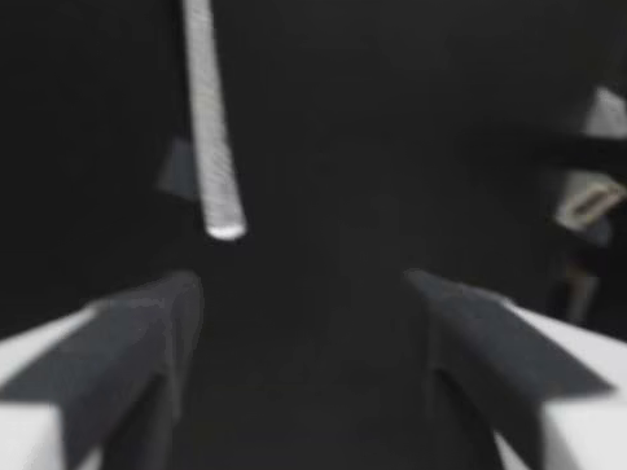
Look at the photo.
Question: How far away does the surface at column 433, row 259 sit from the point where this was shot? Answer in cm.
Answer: 38.9

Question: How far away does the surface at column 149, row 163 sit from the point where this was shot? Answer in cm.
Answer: 31.8

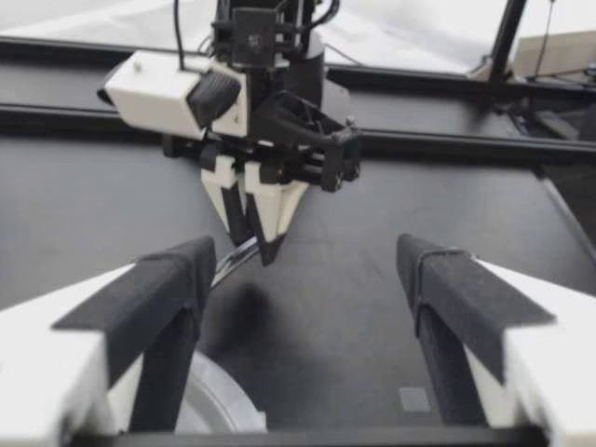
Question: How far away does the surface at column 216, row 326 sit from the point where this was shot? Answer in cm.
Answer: 42.2

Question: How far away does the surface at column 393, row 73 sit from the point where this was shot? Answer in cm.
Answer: 75.8

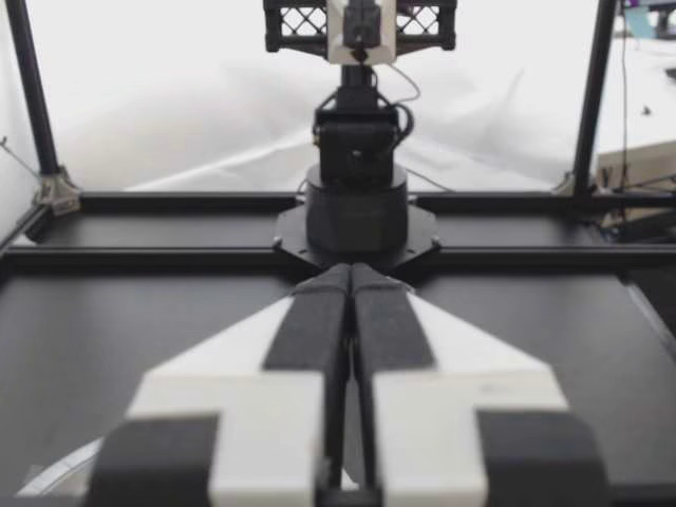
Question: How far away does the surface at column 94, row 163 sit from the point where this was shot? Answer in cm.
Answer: 95.9

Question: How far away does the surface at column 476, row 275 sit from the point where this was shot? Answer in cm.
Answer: 76.1

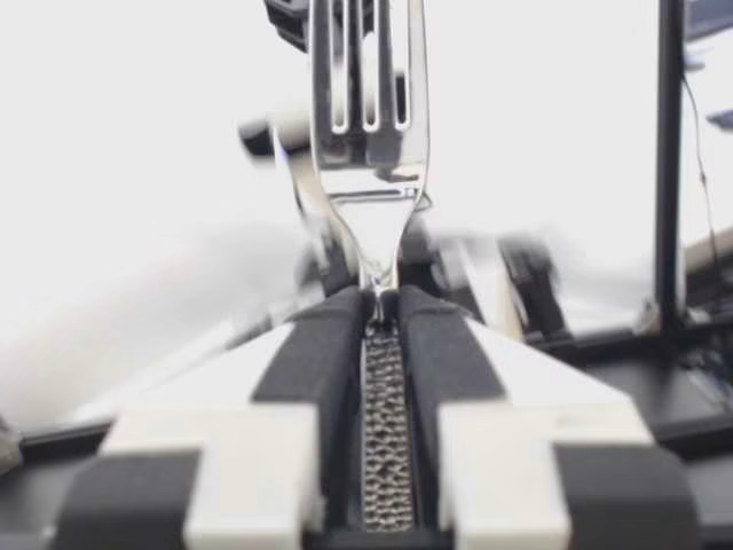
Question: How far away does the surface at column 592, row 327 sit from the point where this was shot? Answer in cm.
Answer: 80.7

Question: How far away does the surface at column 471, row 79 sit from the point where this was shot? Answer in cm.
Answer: 73.2

